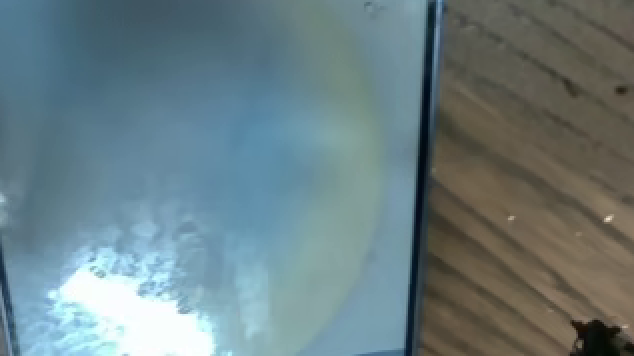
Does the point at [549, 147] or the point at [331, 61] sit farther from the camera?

point at [549, 147]

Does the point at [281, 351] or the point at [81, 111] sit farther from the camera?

point at [281, 351]

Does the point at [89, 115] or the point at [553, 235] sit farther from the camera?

point at [553, 235]

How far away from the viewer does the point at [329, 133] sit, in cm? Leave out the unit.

10.7

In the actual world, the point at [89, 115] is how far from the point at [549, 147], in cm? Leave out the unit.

8.2

